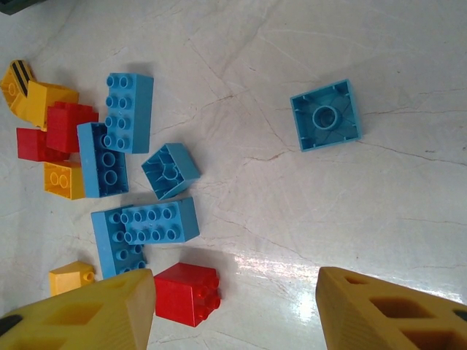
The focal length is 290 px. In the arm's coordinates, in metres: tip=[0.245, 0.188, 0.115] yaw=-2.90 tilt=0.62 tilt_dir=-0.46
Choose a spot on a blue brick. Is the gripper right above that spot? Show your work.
Blue brick: pixel (325, 111)
Going straight down, the gripper lands at: (312, 219)
Error right in the image ~ 0.011 m
Error up in the image ~ 0.065 m
Image right, in the arm's axes = (cos(yaw), sin(yaw)) = (cos(-2.90), sin(-2.90)) = (-0.971, -0.239)
Image up, in the arm's axes = (-sin(yaw), cos(yaw)) = (0.239, -0.971)
Move = error right * image right + error up * image up = 0.011 * (-0.971, -0.239) + 0.065 * (0.239, -0.971) = (0.005, -0.066) m
Goal = tip + move = (0.245, 0.188) + (0.005, -0.066) = (0.250, 0.122) m
Length of the move = sqrt(0.005**2 + (-0.066)**2) = 0.066 m
Lined up (within 0.02 m)? 0.066 >= 0.02, so no
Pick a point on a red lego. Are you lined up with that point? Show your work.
Red lego: pixel (187, 293)
Going straight down, the gripper lands at: (312, 219)
Error right in the image ~ -0.081 m
Error up in the image ~ -0.055 m
Image right, in the arm's axes = (cos(yaw), sin(yaw)) = (cos(-2.90), sin(-2.90)) = (-0.971, -0.239)
Image up, in the arm's axes = (-sin(yaw), cos(yaw)) = (0.239, -0.971)
Move = error right * image right + error up * image up = -0.081 * (-0.971, -0.239) + (-0.055) * (0.239, -0.971) = (0.066, 0.073) m
Goal = tip + move = (0.245, 0.188) + (0.066, 0.073) = (0.311, 0.261) m
Length of the move = sqrt(0.066**2 + 0.073**2) = 0.098 m
Lined up (within 0.02 m)? 0.098 >= 0.02, so no
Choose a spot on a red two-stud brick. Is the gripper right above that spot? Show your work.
Red two-stud brick: pixel (33, 149)
Going straight down, the gripper lands at: (312, 219)
Error right in the image ~ -0.266 m
Error up in the image ~ 0.050 m
Image right, in the arm's axes = (cos(yaw), sin(yaw)) = (cos(-2.90), sin(-2.90)) = (-0.971, -0.239)
Image up, in the arm's axes = (-sin(yaw), cos(yaw)) = (0.239, -0.971)
Move = error right * image right + error up * image up = -0.266 * (-0.971, -0.239) + 0.050 * (0.239, -0.971) = (0.270, 0.015) m
Goal = tip + move = (0.245, 0.188) + (0.270, 0.015) = (0.515, 0.203) m
Length of the move = sqrt(0.270**2 + 0.015**2) = 0.270 m
Lined up (within 0.02 m)? 0.270 >= 0.02, so no
